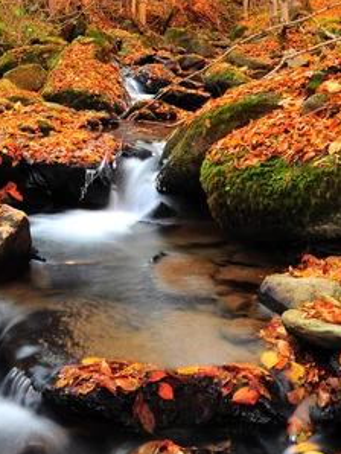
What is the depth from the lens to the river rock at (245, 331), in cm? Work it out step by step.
Edge pixels: (221, 328), (261, 328)
Actual span parallel to the image plane ≈ 32.9 cm
Span in the image = 261 − 221 = 40 px
Focal length ≈ 590 px
Depth = focal length × actual span / span in the image = 590 × 32.9 / 40 = 485.3 cm
